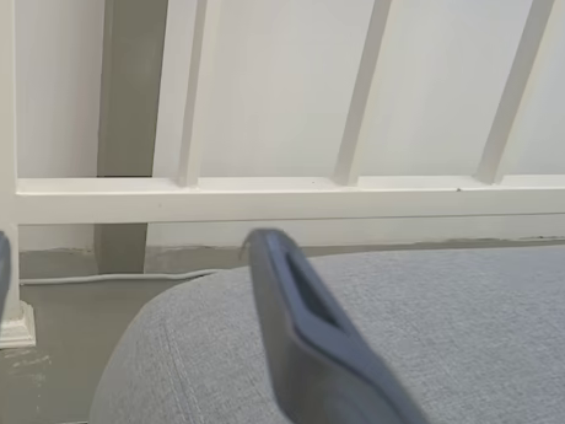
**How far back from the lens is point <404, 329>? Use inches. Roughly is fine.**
13

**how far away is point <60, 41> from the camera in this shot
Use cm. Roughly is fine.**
76

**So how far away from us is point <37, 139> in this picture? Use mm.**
806

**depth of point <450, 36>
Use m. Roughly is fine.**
0.98

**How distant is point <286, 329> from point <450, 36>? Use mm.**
960

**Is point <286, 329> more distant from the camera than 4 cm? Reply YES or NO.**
YES

